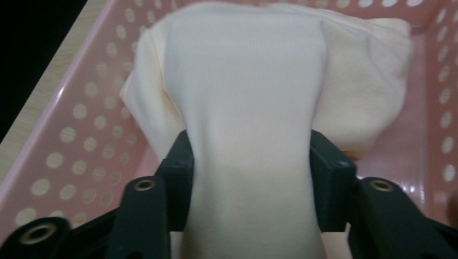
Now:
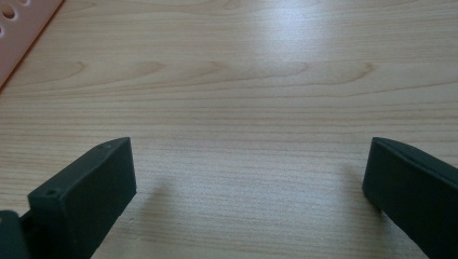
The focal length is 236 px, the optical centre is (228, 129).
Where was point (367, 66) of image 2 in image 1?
out of view
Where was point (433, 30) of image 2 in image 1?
out of view
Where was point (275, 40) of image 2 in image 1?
out of view
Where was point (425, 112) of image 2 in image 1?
out of view
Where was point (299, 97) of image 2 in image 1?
out of view
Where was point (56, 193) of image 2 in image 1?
on the gripper
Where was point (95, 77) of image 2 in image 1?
out of view
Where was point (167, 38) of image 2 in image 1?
out of view
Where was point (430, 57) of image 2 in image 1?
out of view
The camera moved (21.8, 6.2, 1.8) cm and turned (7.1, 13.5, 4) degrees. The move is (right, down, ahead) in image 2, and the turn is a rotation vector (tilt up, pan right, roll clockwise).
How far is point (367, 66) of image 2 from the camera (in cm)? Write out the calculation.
In image 1: out of view, so can't triangulate
Estimated depth: about 12.6 cm
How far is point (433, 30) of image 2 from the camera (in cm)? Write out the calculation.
In image 1: out of view, so can't triangulate
Estimated depth: about 13.4 cm
